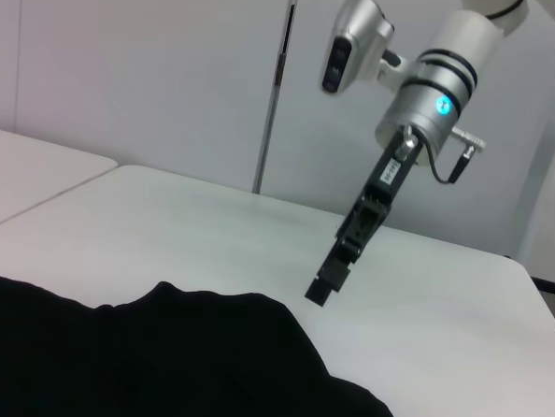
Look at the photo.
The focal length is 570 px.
* **point (397,222) camera depth:** 82 cm.
* **depth reading for point (186,121):** 82 cm.
* **viewer distance to point (531,340):** 56 cm.
